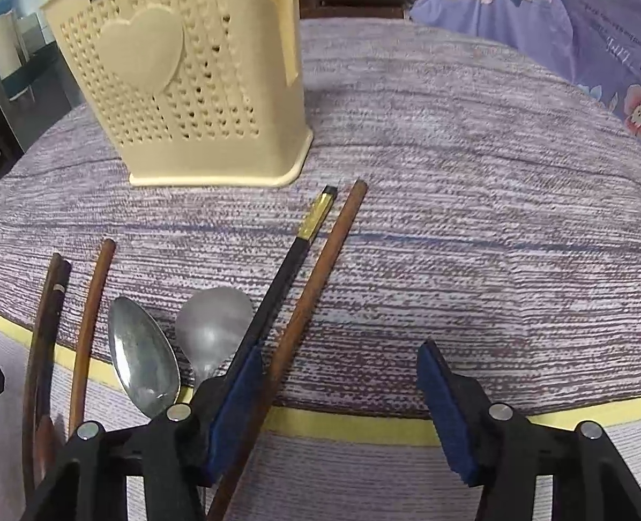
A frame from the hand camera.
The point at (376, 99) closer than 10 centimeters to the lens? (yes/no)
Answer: no
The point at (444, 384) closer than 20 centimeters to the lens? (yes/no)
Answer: yes
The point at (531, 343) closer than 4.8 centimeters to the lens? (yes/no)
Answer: no
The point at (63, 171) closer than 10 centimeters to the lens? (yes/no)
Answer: no
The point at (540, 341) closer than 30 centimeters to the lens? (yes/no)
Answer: yes
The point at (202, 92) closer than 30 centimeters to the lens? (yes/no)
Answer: yes
